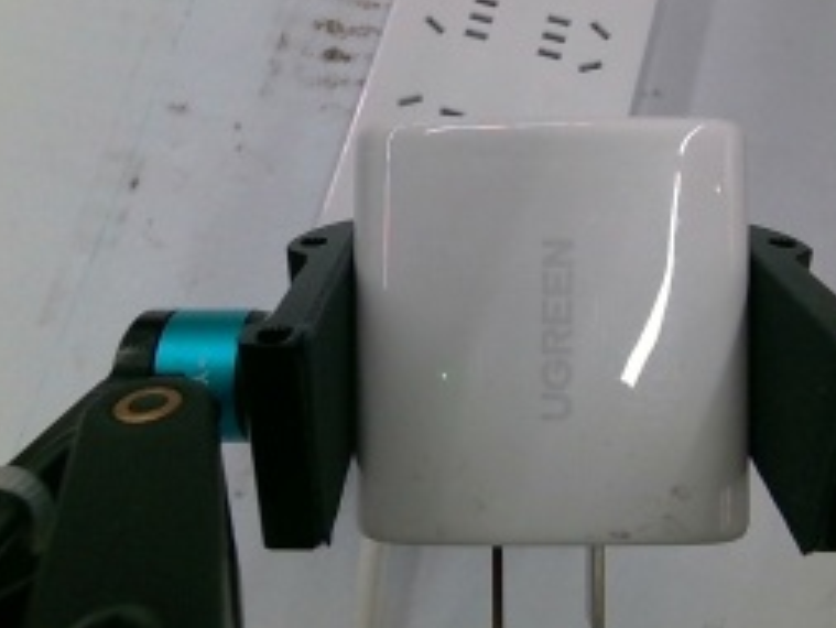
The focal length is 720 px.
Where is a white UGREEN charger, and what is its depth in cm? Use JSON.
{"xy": [550, 233], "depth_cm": 7.6}
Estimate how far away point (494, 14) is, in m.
0.241
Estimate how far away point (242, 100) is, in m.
0.263
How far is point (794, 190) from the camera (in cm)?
26.1
